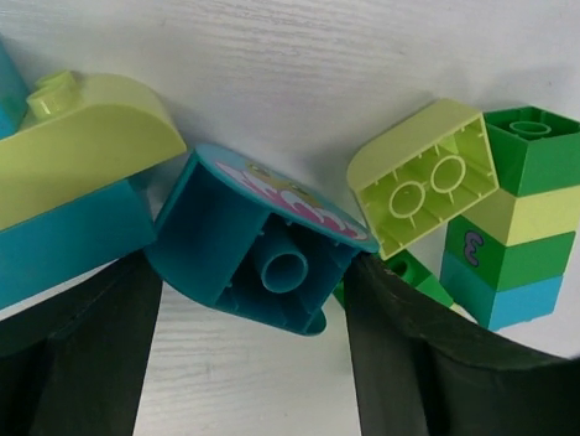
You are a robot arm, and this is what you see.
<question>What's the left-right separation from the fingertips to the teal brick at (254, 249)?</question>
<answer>0.2 cm to the right</answer>
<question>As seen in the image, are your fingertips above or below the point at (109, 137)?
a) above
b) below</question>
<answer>b</answer>
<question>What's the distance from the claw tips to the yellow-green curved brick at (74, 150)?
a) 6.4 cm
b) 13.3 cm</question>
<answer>a</answer>
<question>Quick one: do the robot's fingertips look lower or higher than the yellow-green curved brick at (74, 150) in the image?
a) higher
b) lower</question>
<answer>b</answer>
